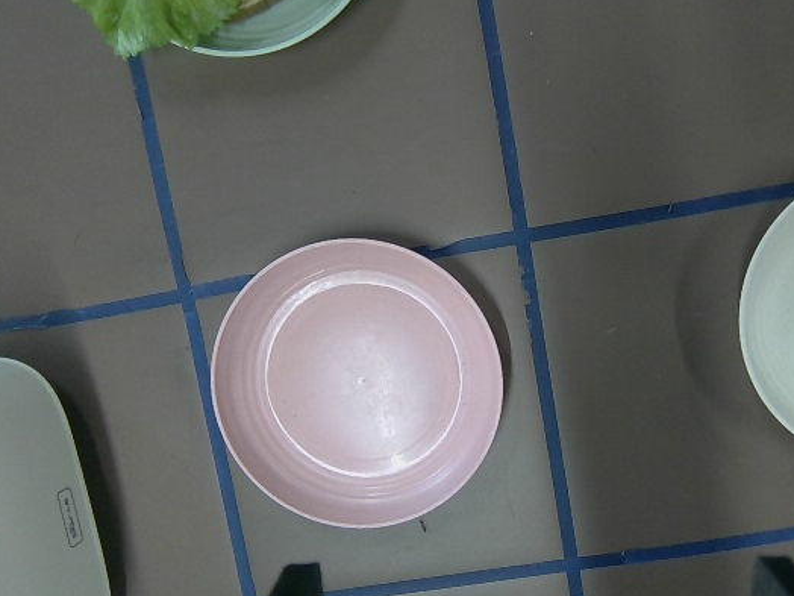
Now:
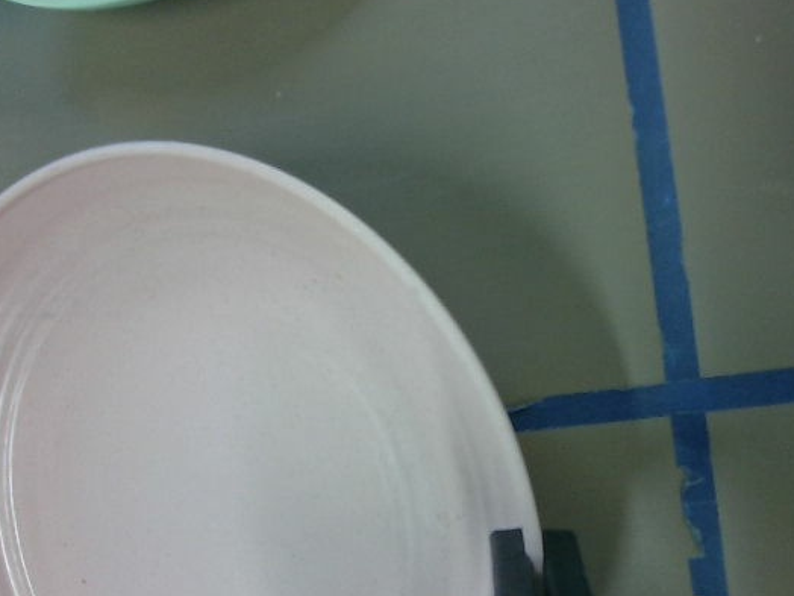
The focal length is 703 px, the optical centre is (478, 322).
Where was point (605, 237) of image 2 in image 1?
[486, 167]
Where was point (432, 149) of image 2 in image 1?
[406, 126]
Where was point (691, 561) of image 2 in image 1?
[525, 305]
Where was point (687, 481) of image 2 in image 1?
[523, 272]
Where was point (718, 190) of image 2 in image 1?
[533, 146]
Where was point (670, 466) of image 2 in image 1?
[516, 266]
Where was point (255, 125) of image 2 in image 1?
[316, 112]
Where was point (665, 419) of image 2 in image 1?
[513, 246]
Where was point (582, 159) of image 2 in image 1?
[475, 132]
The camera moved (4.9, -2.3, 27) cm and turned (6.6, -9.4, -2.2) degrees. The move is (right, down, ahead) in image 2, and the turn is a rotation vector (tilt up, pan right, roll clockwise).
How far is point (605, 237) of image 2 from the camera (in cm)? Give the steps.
In image 1: (486, 167)
Lens distortion: small
Without the rotation = (486, 167) rotated by (-6.6, 9.4, 2.2) degrees = (606, 251)
Disparity in y = 251 - 237 = 14 px
Pixels from centre = 251 - 322 = -71 px
Depth = (focal length * move down - pixels from centre * move ahead) / disparity = (703 * (-2.3) - (-71) * 27) / 14 = (-1616.9 - (-1917)) / 14 = 300.1 / 14 = 21.4 cm
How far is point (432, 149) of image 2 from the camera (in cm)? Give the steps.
In image 1: (406, 126)
Lens distortion: small
Without the rotation = (406, 126) rotated by (-6.6, 9.4, 2.2) degrees = (528, 211)
Disparity in x = 528 - 432 = 96 px
Pixels from centre = 528 - 478 = 50 px
Depth = (focal length * move right - pixels from centre * move ahead) / disparity = (703 * 4.9 - 50 * 27) / 96 = (3444.7 - 1350) / 96 = 2094.7 / 96 = 21.8 cm
